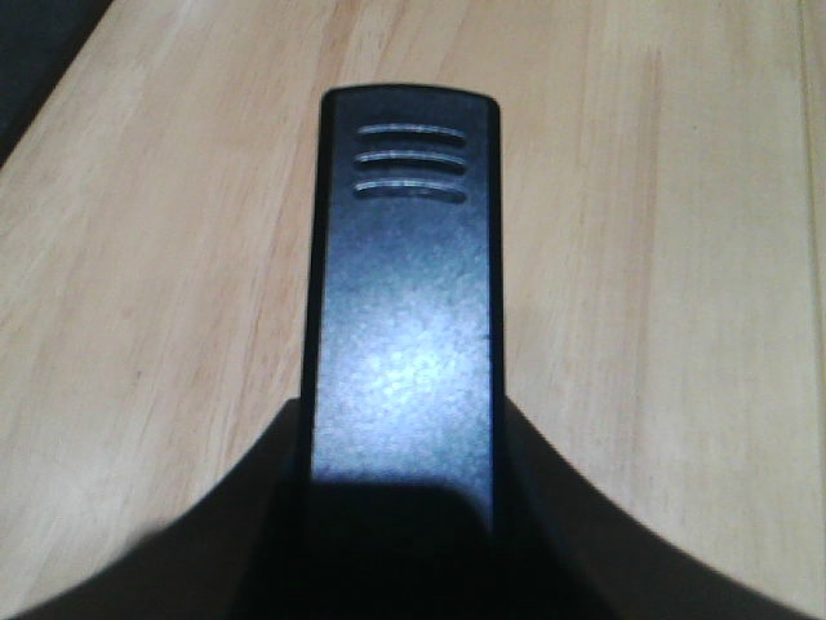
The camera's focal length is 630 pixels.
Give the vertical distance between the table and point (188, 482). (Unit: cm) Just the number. 0
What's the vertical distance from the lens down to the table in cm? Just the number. 17
